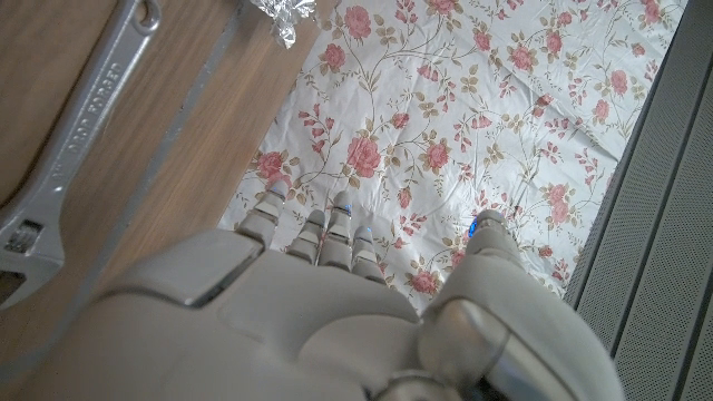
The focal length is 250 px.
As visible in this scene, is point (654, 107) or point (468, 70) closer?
point (468, 70)

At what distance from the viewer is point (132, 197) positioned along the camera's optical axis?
0.228m

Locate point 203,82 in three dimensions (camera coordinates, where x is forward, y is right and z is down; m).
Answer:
(0.247, -0.158, -0.116)

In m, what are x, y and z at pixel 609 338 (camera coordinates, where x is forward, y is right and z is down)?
(1.059, 1.061, 0.510)

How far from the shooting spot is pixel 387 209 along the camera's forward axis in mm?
576

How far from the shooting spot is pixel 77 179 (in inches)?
6.69

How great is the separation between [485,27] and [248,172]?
64.7 cm

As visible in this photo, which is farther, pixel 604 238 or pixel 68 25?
pixel 604 238

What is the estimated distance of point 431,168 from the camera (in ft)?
1.952

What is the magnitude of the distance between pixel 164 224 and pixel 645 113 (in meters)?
2.199

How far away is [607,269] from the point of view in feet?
3.805

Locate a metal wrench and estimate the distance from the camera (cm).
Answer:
(67,145), 14.6 cm

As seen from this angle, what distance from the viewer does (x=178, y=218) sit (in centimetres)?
32.5

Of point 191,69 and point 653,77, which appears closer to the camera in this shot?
point 191,69

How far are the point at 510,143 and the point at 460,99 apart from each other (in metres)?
0.171

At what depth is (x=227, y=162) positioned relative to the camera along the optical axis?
1.282ft

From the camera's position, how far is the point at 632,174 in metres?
1.282

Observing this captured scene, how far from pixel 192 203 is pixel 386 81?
0.458m
